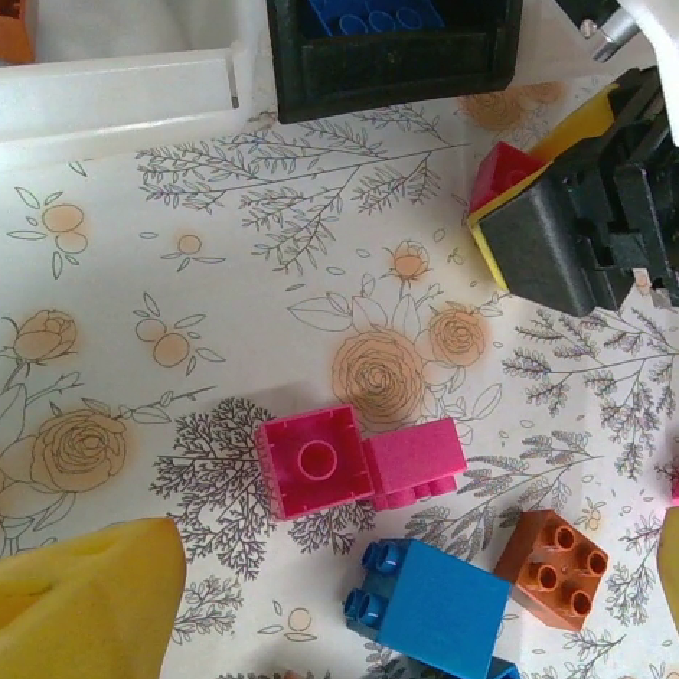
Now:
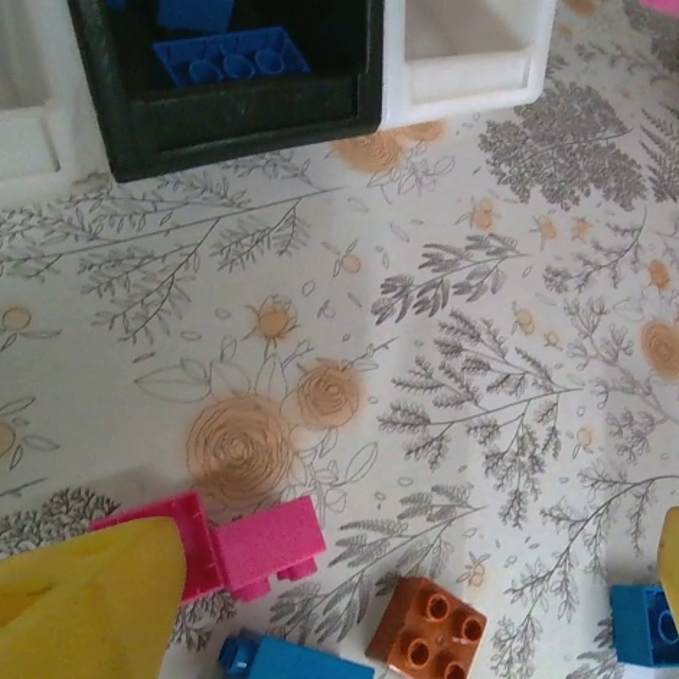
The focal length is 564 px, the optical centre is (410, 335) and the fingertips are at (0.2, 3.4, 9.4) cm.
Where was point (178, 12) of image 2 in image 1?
out of view
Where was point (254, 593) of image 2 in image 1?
[403, 500]
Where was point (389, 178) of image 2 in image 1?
[512, 137]
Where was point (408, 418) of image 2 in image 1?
[530, 365]
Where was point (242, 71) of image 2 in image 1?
[385, 26]
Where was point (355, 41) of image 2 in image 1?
out of view
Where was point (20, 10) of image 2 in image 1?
out of view
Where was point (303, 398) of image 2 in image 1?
[434, 337]
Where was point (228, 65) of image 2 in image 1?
[373, 20]
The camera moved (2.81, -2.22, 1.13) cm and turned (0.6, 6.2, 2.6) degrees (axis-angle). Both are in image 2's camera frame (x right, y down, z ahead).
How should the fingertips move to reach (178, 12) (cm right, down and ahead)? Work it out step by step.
In image 1: out of view, so can't triangulate
Depth ≈ 24.6 cm
Right of the camera ≈ -10.3 cm
Down from the camera ≈ -14.3 cm
Offset = (right, down, depth) - fingertips = (-10.3, -14.3, 24.6) - (0.2, 3.4, 9.4) = (-10.5, -17.7, 15.2) cm
Would the fingertips close on that exact spot? no
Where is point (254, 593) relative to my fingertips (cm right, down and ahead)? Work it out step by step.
In image 1: (403, 500)
Lens distortion: small
Corrected for the turn = (403, 500) rotated by (-0.6, -6.2, -2.6) degrees = (349, 509)
Disparity in x = 349 - 254 = 95 px
Pixels from centre = 349 - 410 = -61 px
Depth = (focal length * move right - pixels from centre * move ahead) / disparity = (564 * 2.81 - (-61) * 1.13) / 95 = (1584.84 - (-68.93)) / 95 = 1653.77 / 95 = 17.4 cm
Right of the camera = (x - centre x) * depth / focal length = (254 - 410) * 17.4 / 564 = -4.8 cm
Down from the camera = (y - centre y) * depth / focal length = (593 - 335) * 17.4 / 564 = 8.0 cm
Offset = (right, down, depth) - fingertips = (-4.8, 8.0, 17.4) - (0.2, 3.4, 9.4) = (-5.0, 4.6, 8.0) cm
Would the fingertips close on that exact spot? no
